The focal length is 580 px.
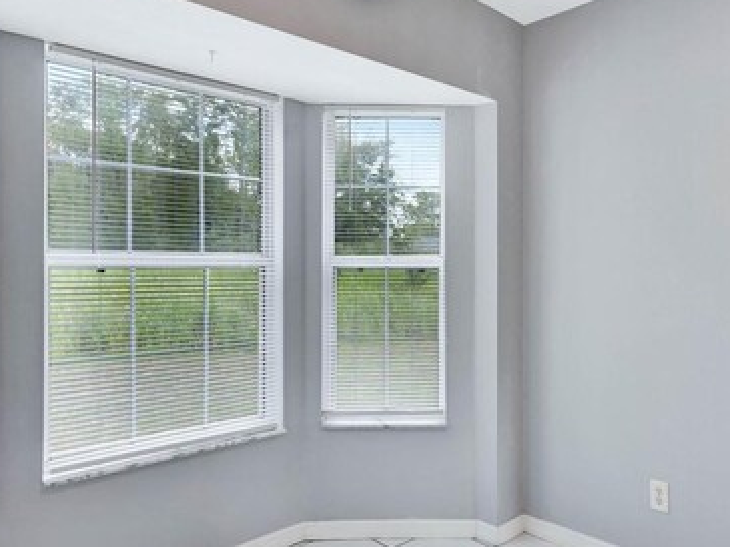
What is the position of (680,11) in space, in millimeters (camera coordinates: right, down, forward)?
(1269, -1059, 2134)

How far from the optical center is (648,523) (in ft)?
7.49

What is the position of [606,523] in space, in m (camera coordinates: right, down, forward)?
(1.08, 1.12, 2.44)

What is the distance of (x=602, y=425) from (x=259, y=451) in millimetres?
1552

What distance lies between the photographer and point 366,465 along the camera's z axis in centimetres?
286

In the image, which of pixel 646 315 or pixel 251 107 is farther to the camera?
pixel 251 107

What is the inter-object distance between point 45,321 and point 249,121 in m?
1.16

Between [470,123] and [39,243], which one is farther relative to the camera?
[470,123]

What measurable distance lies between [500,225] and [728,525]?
1559 millimetres

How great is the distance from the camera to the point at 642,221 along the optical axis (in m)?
2.29

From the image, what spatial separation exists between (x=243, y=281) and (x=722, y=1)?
230cm

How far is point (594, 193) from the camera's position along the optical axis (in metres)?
2.47

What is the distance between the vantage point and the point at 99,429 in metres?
2.38

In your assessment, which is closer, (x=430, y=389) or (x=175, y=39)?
(x=175, y=39)

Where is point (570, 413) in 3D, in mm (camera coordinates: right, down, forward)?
(970, 657, 2589)

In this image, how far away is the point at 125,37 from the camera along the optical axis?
7.04 ft

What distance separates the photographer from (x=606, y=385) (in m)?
2.43

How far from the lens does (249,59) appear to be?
2288 millimetres

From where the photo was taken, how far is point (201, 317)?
2631 millimetres

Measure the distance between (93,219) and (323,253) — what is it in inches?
38.0

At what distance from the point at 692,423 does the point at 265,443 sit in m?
1.86
